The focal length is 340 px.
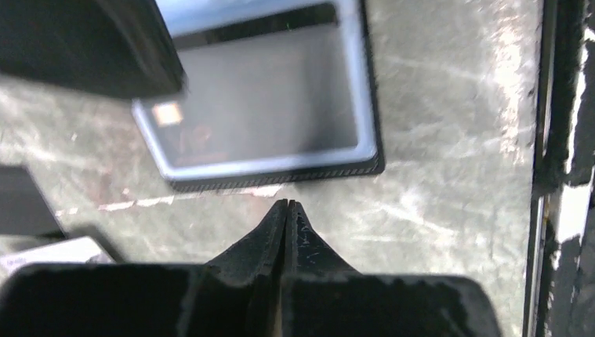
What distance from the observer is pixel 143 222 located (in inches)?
7.60

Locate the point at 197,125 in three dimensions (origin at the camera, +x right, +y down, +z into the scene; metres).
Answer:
(-0.042, -0.018, 0.145)

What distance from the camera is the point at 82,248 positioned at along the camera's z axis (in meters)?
0.20

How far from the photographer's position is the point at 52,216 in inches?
8.09

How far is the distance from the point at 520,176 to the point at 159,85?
0.14 metres

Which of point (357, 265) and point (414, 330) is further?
point (357, 265)

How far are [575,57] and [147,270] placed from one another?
141 millimetres

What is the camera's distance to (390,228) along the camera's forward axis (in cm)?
16.2

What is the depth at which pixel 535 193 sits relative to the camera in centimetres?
13.9

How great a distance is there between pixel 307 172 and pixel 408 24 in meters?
0.07

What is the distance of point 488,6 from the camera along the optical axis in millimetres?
109

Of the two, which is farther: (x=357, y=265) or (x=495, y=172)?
(x=357, y=265)

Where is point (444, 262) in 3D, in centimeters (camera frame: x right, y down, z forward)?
(7.4, 4.7, 16.7)

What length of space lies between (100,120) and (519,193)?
0.629 ft

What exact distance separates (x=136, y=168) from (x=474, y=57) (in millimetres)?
160

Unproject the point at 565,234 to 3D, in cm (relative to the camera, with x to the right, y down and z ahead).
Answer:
(11.7, 2.9, 14.4)

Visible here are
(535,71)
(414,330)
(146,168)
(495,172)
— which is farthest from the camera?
(146,168)

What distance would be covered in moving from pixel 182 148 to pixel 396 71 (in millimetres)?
96

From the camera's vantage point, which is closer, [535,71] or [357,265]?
[535,71]

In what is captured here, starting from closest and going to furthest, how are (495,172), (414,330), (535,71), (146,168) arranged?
(414,330) < (535,71) < (495,172) < (146,168)

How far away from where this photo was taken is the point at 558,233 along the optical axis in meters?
0.14

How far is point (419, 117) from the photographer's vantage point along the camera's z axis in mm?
132

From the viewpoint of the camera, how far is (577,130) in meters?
0.12
